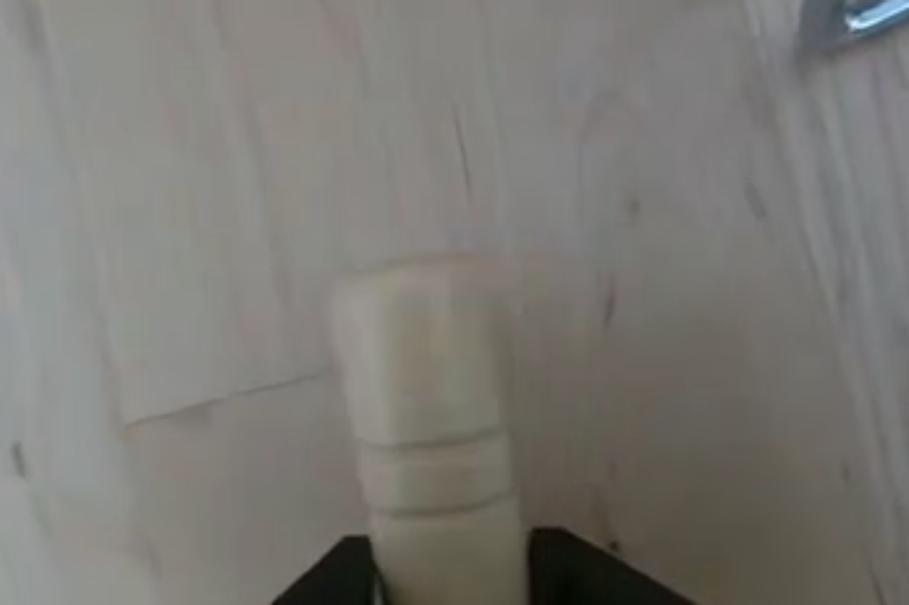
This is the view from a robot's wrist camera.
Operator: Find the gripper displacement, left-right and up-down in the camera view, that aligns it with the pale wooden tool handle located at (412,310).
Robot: 0.6 cm to the left and 3.6 cm up.
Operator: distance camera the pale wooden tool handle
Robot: 8.6 cm.
